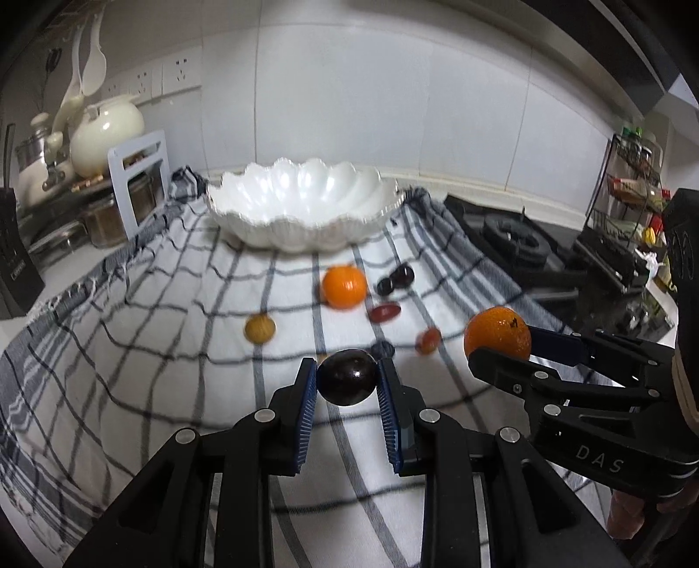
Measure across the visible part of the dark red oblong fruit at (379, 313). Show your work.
Actual size ≈ 3.3 cm
Edge pixels: (368, 317), (400, 307)
Size in pixels = √((400 − 368)² + (317 − 307)²) = 34 px
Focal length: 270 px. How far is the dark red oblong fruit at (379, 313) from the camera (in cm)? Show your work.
Depth = focal length × actual size ÷ size in pixels = 270 × 3.3 ÷ 34 = 26.2 cm
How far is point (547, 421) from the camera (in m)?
0.066
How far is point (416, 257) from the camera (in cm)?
34.8
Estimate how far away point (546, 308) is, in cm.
28.4
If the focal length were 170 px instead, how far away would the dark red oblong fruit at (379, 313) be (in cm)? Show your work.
Depth = focal length × actual size ÷ size in pixels = 170 × 3.3 ÷ 34 = 16.5 cm
